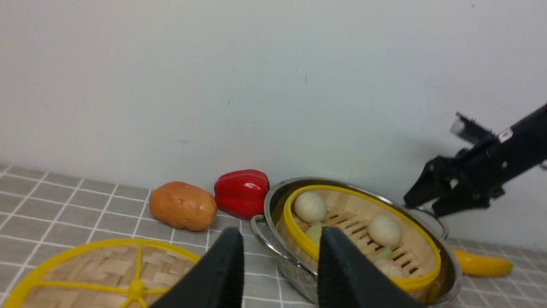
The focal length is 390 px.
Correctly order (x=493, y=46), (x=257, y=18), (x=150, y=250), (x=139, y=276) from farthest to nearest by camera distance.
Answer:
(x=493, y=46)
(x=257, y=18)
(x=150, y=250)
(x=139, y=276)

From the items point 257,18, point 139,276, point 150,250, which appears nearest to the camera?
point 139,276

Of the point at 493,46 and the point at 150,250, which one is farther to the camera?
the point at 493,46

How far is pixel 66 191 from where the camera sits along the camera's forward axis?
1.740 feet

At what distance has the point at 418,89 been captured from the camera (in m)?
0.592

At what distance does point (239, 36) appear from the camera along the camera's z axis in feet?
1.671

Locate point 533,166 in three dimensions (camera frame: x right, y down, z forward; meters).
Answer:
(0.272, 0.008, 0.408)

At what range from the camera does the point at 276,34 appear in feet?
1.694

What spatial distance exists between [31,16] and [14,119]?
0.462 ft

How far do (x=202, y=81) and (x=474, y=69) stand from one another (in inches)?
16.13

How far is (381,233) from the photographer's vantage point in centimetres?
55.7

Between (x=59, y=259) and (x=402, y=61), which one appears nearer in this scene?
(x=59, y=259)

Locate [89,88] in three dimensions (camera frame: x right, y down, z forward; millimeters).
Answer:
(-245, -93, 512)

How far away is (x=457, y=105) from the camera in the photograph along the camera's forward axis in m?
0.617

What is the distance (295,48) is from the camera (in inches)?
20.86

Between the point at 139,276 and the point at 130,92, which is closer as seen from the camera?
the point at 139,276

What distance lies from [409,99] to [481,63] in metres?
0.119

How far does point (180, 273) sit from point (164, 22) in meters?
0.306

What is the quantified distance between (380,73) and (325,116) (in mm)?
101

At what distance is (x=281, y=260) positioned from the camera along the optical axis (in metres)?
0.438

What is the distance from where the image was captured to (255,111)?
56.4cm

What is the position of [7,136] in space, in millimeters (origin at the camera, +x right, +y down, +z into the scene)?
(-364, -30, 525)

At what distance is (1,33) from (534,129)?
0.613 m
